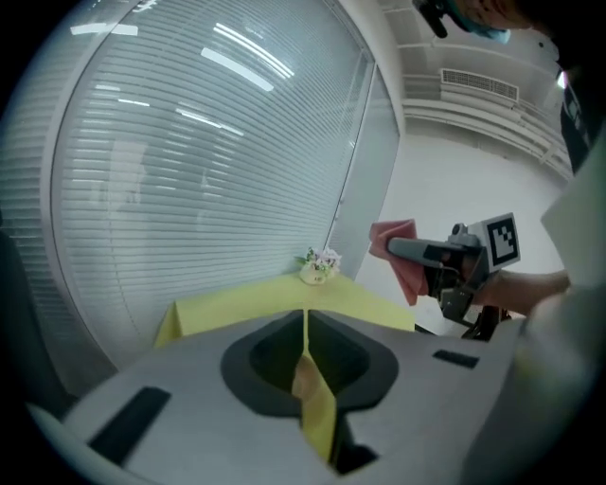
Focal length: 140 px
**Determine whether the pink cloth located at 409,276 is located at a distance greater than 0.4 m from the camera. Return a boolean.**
false

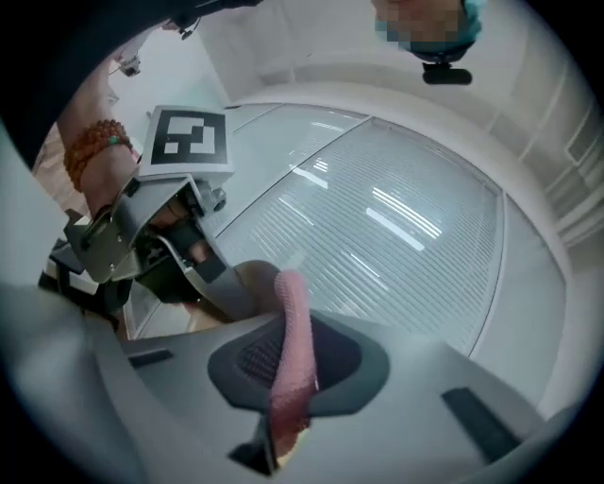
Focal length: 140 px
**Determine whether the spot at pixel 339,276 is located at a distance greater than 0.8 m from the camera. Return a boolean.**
false

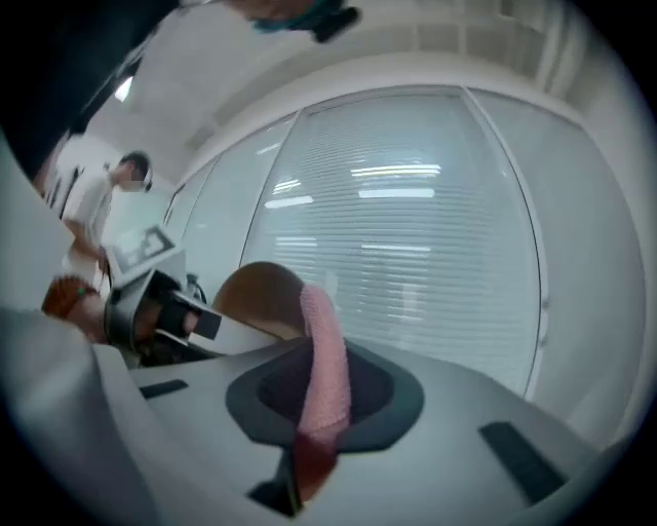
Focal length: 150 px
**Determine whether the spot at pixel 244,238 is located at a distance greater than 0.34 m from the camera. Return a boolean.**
true

